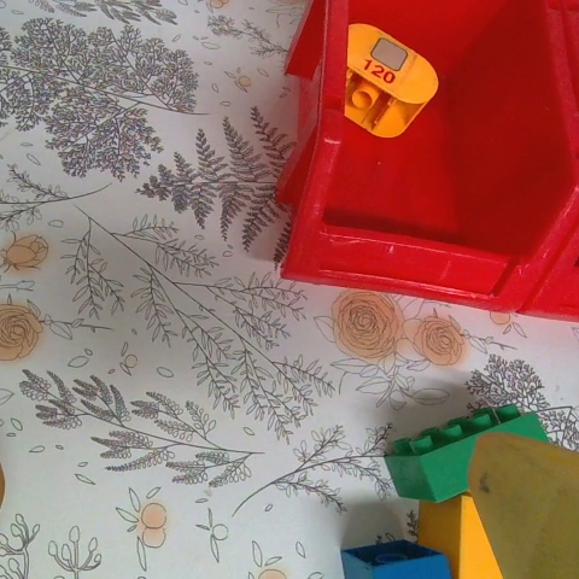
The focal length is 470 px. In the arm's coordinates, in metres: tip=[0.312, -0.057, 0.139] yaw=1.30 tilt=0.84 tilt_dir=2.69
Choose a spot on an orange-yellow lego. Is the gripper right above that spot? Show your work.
Orange-yellow lego: at (392, 81)
Where the gripper would land: (179, 468)
Error right in the picture ≈ 0.107 m
Error up in the picture ≈ 0.197 m
Picture right, in the arm's axes = (cos(yaw), sin(yaw)) = (cos(1.30), sin(1.30)) = (0.267, 0.964)
Picture up, in the arm's axes = (-sin(yaw), cos(yaw)) = (-0.964, 0.267)
Move = error right · picture right + error up · picture up = 0.107 · (0.267, 0.964) + 0.197 · (-0.964, 0.267) = (-0.161, 0.156) m
New position = tip + move = (0.312, -0.057) + (-0.161, 0.156) = (0.151, 0.099) m
Distance to move = √((-0.161)² + 0.156²) = 0.224 m
Lined up (within 0.02 m)? 0.224 ≥ 0.02, so no
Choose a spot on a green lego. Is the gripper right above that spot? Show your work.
Green lego: at (430, 463)
Where the gripper would land: (179, 468)
Error right in the picture ≈ 0.102 m
Error up in the picture ≈ 0.000 m
Picture right, in the arm's axes = (cos(yaw), sin(yaw)) = (cos(1.30), sin(1.30)) = (0.267, 0.964)
Picture up, in the arm's axes = (-sin(yaw), cos(yaw)) = (-0.964, 0.267)
Move = error right · picture right + error up · picture up = 0.102 · (0.267, 0.964) + 0.000 · (-0.964, 0.267) = (0.027, 0.098) m
New position = tip + move = (0.312, -0.057) + (0.027, 0.098) = (0.339, 0.041) m
Distance to move = √(0.027² + 0.098²) = 0.102 m
Lined up (within 0.02 m)? 0.102 ≥ 0.02, so no
